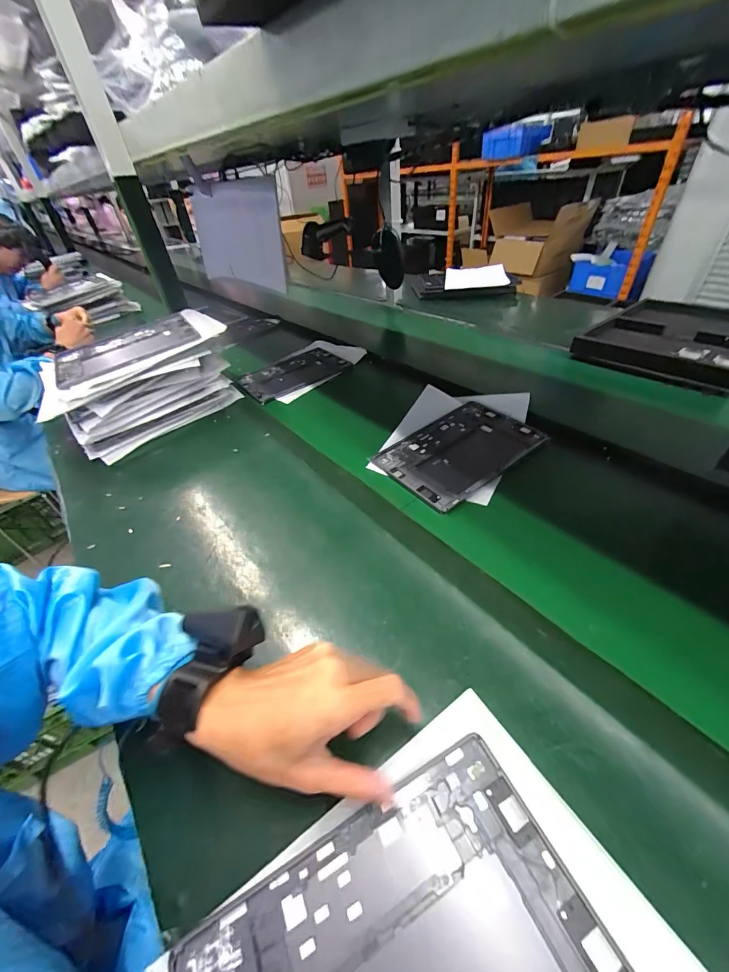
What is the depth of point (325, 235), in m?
1.042
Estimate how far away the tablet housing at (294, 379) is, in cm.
89.3
